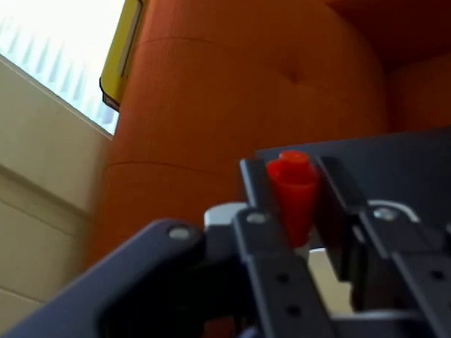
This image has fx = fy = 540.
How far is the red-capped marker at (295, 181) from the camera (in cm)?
16.1
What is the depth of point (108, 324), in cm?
9.4
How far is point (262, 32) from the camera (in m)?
0.756
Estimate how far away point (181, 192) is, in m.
0.599
